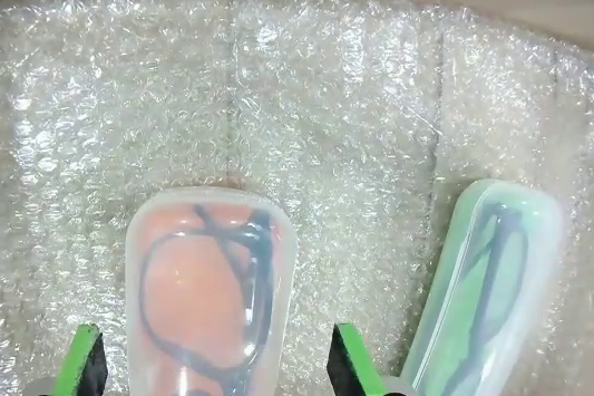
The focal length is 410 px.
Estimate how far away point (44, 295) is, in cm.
15.4
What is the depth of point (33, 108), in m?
0.133
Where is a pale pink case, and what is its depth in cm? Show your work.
Position in the image: (208, 312)
Edge pixels: (128, 332), (282, 332)
Size in the image = 282 - 128 = 154 px
True size: about 6.7 cm
Distance = focal length * true size / size in the image = 410 * 6.7 / 154 = 17.8 cm
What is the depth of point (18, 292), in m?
0.152
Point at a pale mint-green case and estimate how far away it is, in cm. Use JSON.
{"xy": [475, 300], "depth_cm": 15.3}
